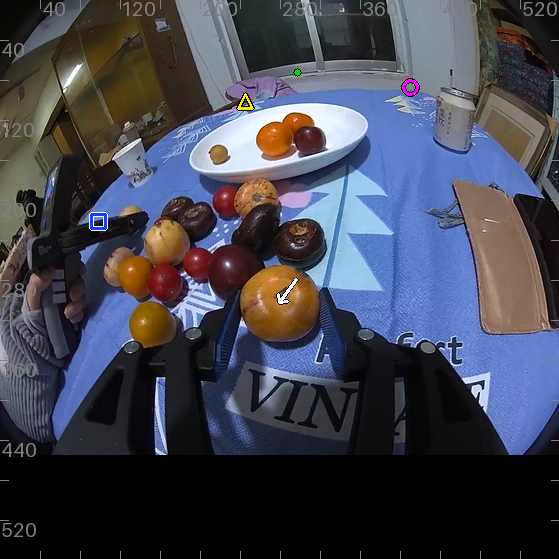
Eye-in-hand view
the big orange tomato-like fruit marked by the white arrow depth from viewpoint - 10.3 cm
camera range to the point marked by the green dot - 113.6 cm
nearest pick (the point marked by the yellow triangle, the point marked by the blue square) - the point marked by the blue square
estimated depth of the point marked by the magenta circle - 90.6 cm
